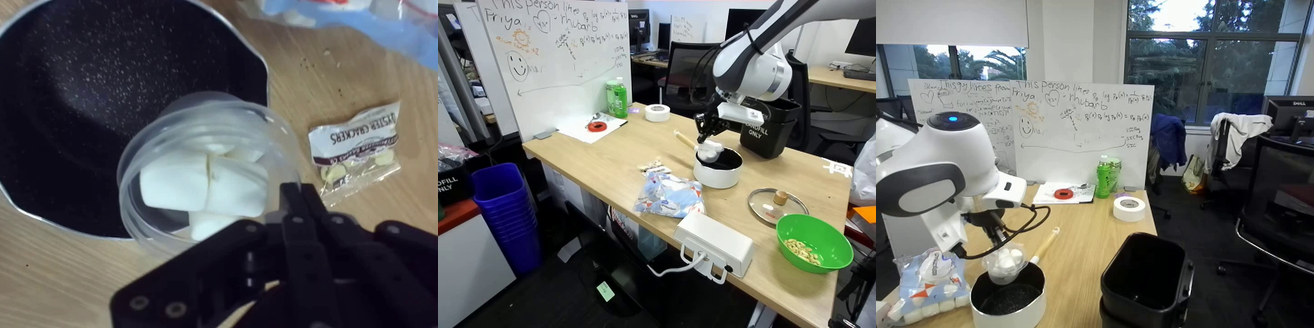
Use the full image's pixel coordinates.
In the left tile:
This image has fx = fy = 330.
* **the point at x=317, y=300 depth estimate:** 7.6 centimeters
* **the point at x=214, y=217 depth estimate:** 17.9 centimeters
* **the point at x=192, y=59 depth estimate:** 25.6 centimeters
* **the point at x=67, y=17 depth estimate:** 22.4 centimeters
